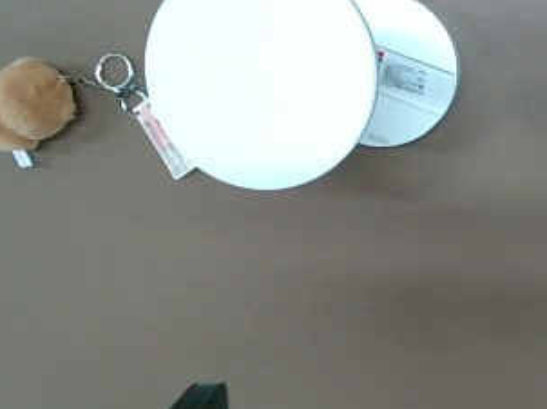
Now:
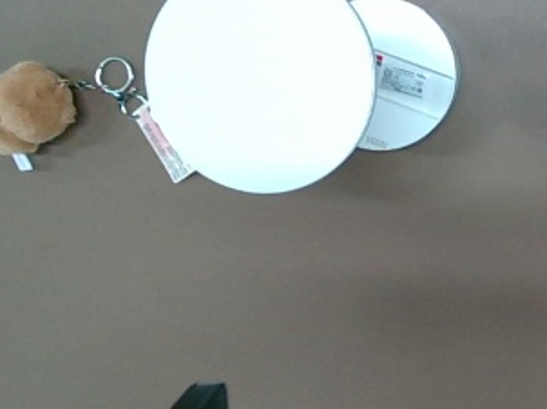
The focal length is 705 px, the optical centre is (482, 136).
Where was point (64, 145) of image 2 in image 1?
[64, 142]
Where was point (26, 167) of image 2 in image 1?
[26, 164]
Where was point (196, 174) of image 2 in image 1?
[197, 171]
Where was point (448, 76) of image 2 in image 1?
[449, 73]
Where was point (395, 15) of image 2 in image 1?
[397, 11]
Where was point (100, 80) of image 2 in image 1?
[100, 76]
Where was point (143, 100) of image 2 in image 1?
[143, 96]
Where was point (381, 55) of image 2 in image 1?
[382, 51]
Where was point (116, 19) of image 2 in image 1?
[116, 14]
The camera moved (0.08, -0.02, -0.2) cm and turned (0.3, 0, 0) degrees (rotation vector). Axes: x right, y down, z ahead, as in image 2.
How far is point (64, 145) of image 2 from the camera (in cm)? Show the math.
Match in image 1: (64, 142)
Lens distortion: small
Corrected for the turn = (64, 142) rotated by (-0.3, 0, 0) degrees = (64, 146)
Shift in y = 146 − 145 = 1 px, too small to triangulate
Depth ≈ 58.2 cm
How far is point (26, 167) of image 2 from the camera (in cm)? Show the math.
Match in image 1: (26, 164)
Lens distortion: small
Corrected for the turn = (26, 164) rotated by (-0.3, 0, 0) degrees = (26, 168)
Shift in y = 168 − 167 = 1 px, too small to triangulate
Depth ≈ 57.8 cm
